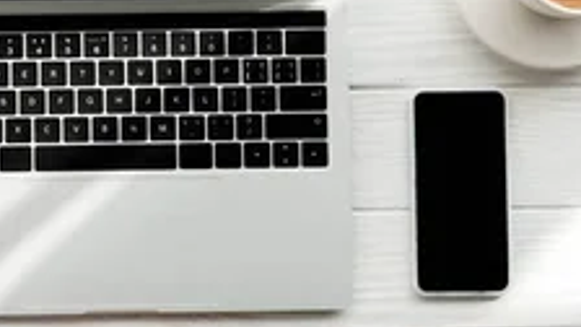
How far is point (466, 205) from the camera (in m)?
1.021
